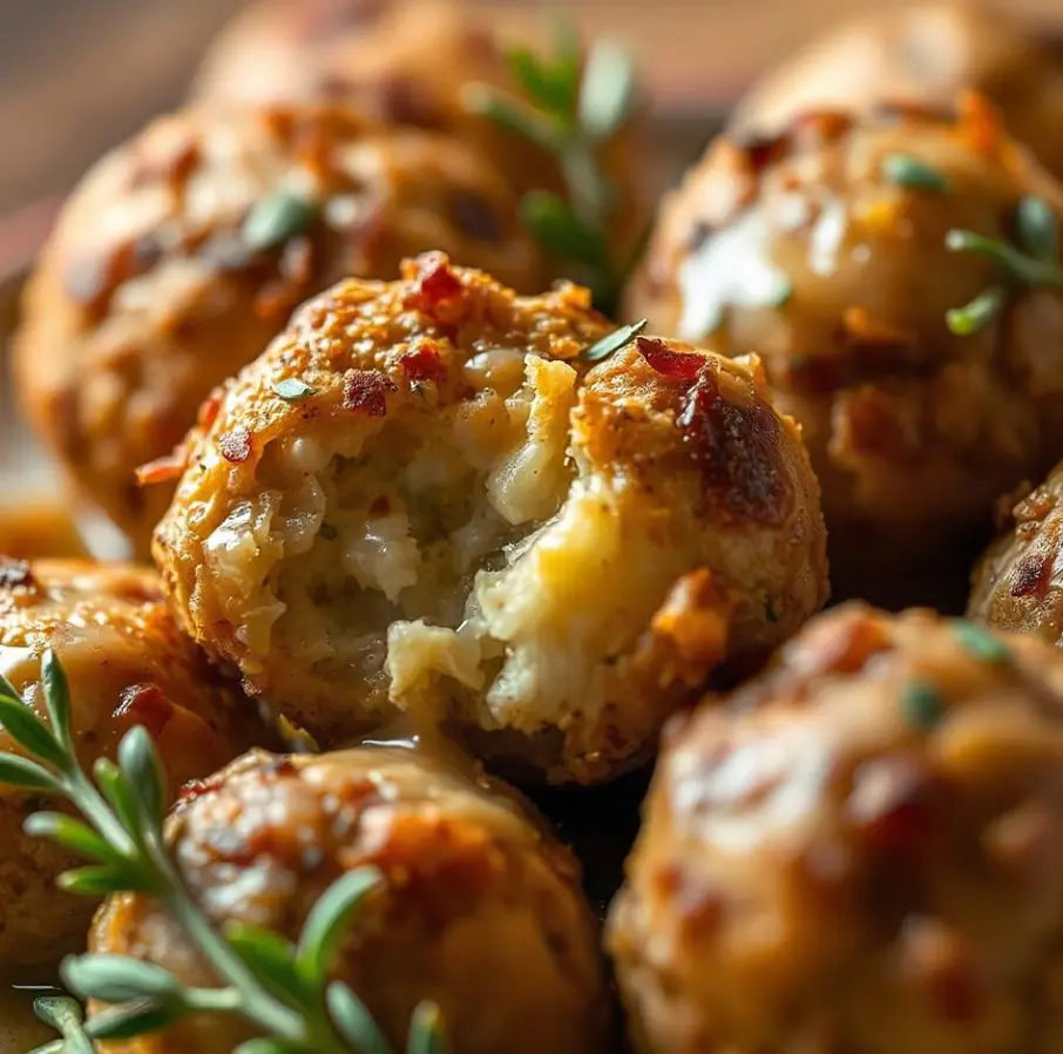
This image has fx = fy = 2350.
### Distance between the bacon bit at column 733, row 450 and the herb flake at column 277, row 220 please
Options: 17.9 cm | 5.4 cm | 9.9 cm | 32.6 cm
5.4 cm

### The herb flake at column 277, row 220 vs the golden brown stuffing ball at column 488, row 521, which is nearer the lens?
Options: the herb flake | the golden brown stuffing ball
the golden brown stuffing ball

### Between the golden brown stuffing ball at column 488, row 521 and the fresh thyme sprig at column 574, row 140, how far is it?
Options: 13.2 cm | 3.0 cm | 6.3 cm
6.3 cm

### How broad is the golden brown stuffing ball at column 488, row 521?
Options: 5.8 cm | 3.8 cm
3.8 cm

### How long is the fresh thyme sprig at column 574, row 140, as best you can tell?
Options: 0.5 cm | 1.1 cm | 5.2 cm | 2.4 cm
2.4 cm

### Could you tell me the width of the fresh thyme sprig at column 574, row 140, in cm?
1.3 cm.

